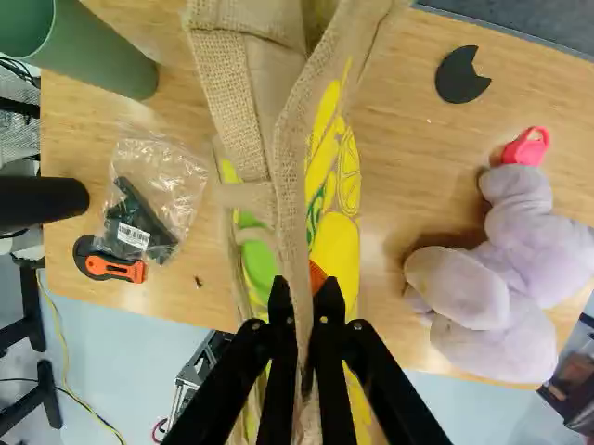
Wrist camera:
Measure how much further back the plastic packet at [153, 195] is relative to the spot at pixel [110, 64].
5.0 inches
Report the depth value at the orange-black cutter at [109, 265].
16.1 inches
how far away is the spot at pixel [521, 220] from the camera in this shot
11.6 inches
From where this photo was taken, how far away is the green cup at [83, 56]?
9.0 inches
Determine whether the spot at pixel [179, 14] is positioned at a distance of less than 20 inches from the camera.
yes
